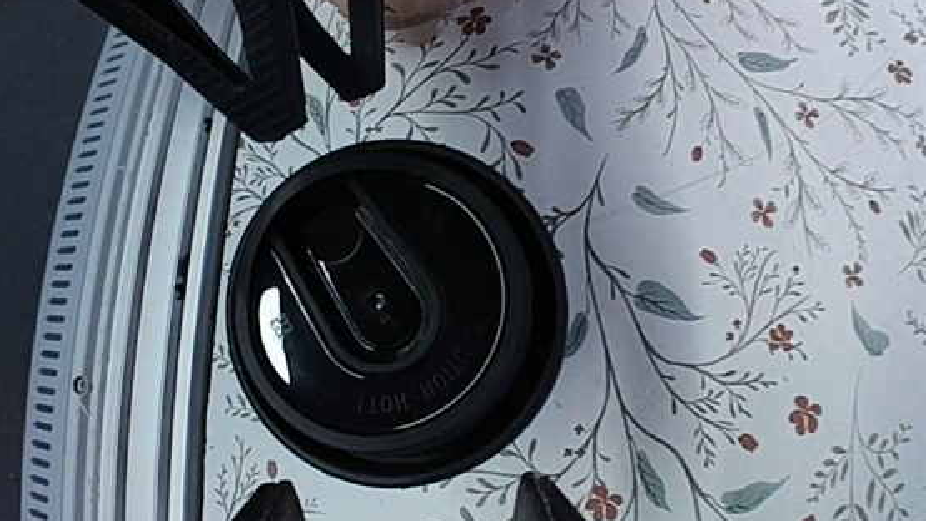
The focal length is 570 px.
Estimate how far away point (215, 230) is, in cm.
29.3
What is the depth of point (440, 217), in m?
0.14
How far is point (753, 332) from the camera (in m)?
0.21
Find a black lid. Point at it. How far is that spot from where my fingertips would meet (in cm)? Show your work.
Where the fingertips would meet: at (403, 505), depth ~ 9.3 cm
Black lid: at (398, 293), depth ~ 13.3 cm
Ahead = object depth - fingertip depth = 13.3 - 9.3 = 4.0 cm
Right of the fingertips ~ -0.1 cm
Down from the fingertips ~ -3.4 cm
Total distance = sqrt(ahead**2 + right**2 + down**2) = sqrt(4.0**2 + (-0.1)**2 + (-3.4)**2) = 5.3 cm
